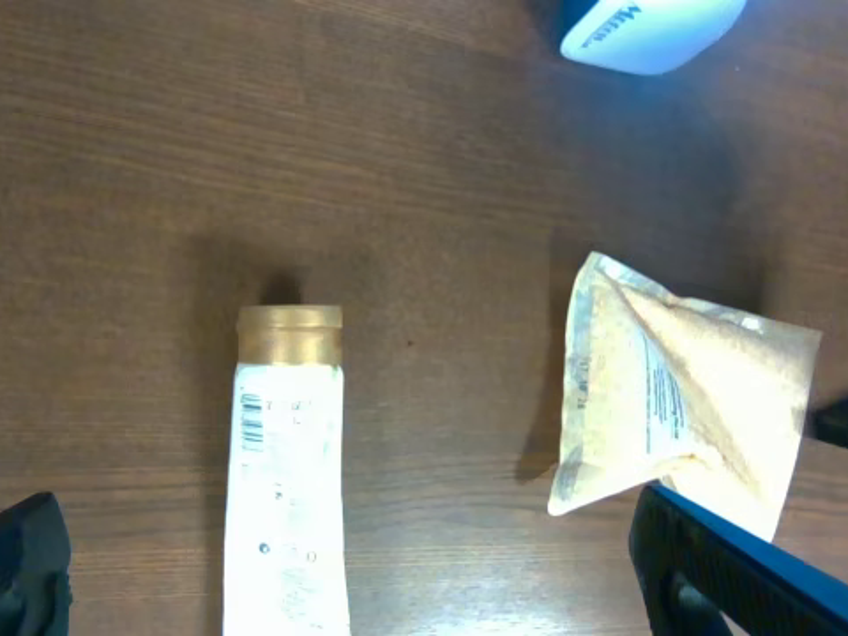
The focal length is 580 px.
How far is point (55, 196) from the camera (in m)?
0.262
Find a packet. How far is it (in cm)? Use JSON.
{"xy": [688, 370], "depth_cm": 34.8}
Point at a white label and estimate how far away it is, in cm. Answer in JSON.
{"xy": [287, 589], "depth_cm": 24.8}
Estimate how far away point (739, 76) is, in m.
0.397
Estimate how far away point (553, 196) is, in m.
0.346
